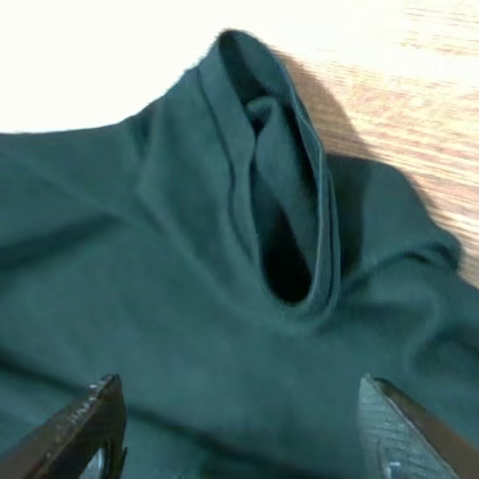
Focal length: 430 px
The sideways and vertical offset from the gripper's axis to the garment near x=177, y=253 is 0.039 metres left and 0.029 metres down.
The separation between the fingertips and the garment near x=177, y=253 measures 0.137 metres.
